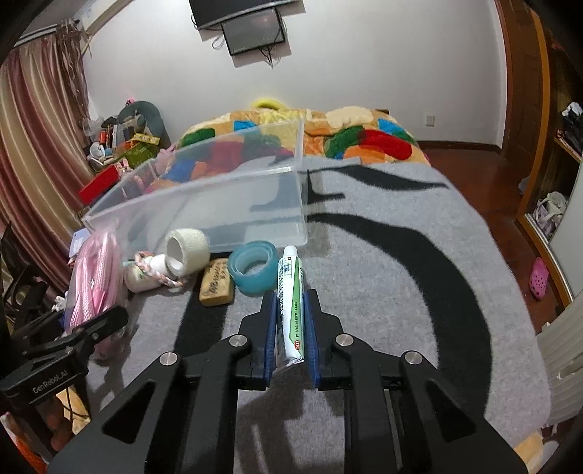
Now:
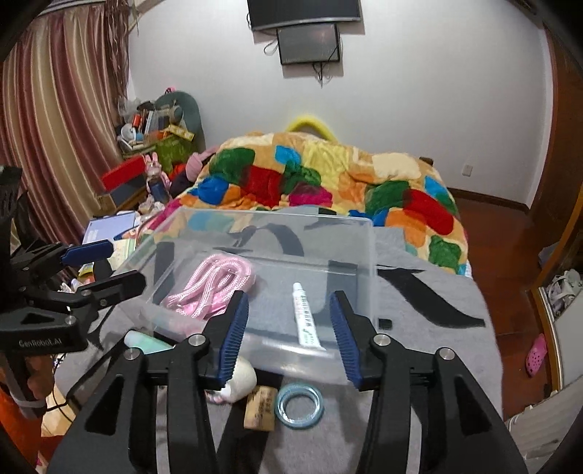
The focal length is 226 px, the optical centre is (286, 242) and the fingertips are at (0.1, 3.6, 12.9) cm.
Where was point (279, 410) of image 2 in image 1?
[232, 270]
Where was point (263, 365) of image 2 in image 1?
[220, 246]
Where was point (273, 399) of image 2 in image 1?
[227, 264]
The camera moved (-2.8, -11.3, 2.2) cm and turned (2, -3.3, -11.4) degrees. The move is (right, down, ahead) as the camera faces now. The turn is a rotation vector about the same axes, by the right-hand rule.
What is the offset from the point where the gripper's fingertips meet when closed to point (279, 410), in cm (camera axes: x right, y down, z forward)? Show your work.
Same point in image 1: (232, 270)
Lens distortion: too large to triangulate
Depth ≈ 14.2 cm
Right of the camera ≈ -0.6 cm
Down from the camera ≈ 13.3 cm
From the fingertips = (right, down, depth) - fingertips = (-0.6, 13.3, 14.2) - (0.1, 3.6, 12.9) = (-0.7, 9.7, 1.3) cm
Would the fingertips close on that exact spot? no
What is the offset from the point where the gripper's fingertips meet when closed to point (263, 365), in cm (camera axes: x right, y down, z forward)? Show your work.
Same point in image 1: (220, 246)
Lens distortion: too large to triangulate
Depth ≈ 17.3 cm
Right of the camera ≈ -2.0 cm
Down from the camera ≈ 10.6 cm
From the fingertips = (right, down, depth) - fingertips = (-2.0, 10.6, 17.3) - (0.1, 3.6, 12.9) = (-2.1, 7.0, 4.4) cm
Would the fingertips close on that exact spot? no
